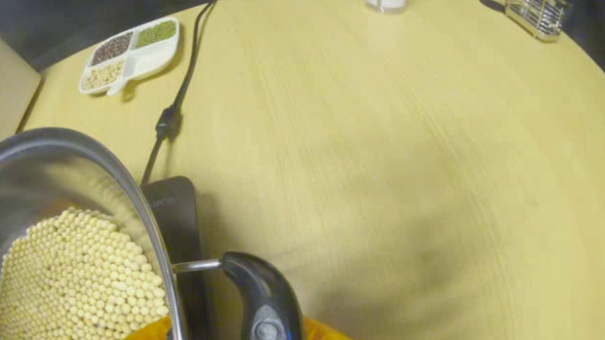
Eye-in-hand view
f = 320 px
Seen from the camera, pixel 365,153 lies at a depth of 0.269m.
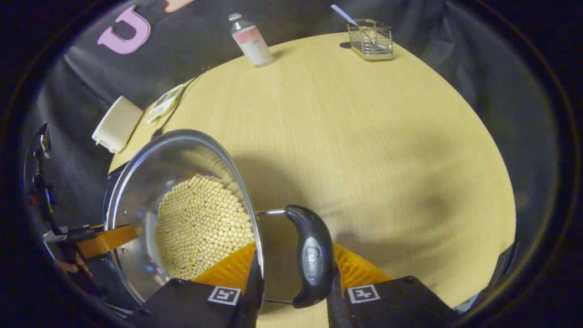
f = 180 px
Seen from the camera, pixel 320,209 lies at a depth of 0.193m.
